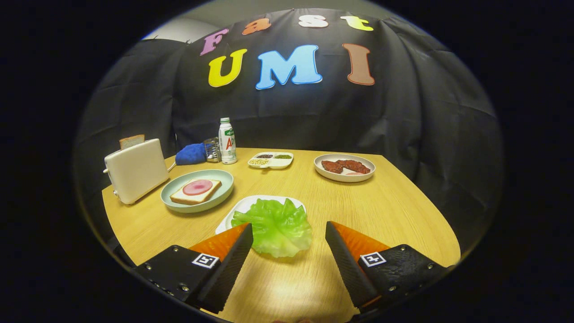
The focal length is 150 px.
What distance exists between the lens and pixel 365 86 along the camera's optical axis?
55.1 centimetres

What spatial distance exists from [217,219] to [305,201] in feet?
0.630

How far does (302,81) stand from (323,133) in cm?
32.1

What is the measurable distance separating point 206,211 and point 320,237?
0.774 ft

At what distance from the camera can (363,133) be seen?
66.0cm

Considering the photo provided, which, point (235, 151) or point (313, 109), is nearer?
point (235, 151)

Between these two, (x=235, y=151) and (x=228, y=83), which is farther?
(x=228, y=83)

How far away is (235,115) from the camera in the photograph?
75.6cm

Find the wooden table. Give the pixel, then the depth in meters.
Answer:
(380, 210), 0.257 meters

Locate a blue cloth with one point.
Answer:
[190, 154]

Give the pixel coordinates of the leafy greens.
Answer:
(275, 226)

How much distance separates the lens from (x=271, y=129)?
2.430ft

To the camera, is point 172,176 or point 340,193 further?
point 172,176

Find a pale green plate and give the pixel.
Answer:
(172, 198)

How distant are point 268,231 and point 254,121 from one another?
2.326 feet

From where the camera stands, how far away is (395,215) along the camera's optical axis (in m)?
0.233

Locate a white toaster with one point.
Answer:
(134, 172)

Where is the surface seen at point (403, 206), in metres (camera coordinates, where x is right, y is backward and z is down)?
(0.260, -0.256, 0.105)

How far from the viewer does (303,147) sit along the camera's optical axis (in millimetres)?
750

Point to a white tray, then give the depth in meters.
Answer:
(241, 207), 0.278 meters

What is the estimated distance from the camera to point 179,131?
89.5 cm

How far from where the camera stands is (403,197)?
0.290 meters

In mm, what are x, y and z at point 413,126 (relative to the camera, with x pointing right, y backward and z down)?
(620, -521, -236)
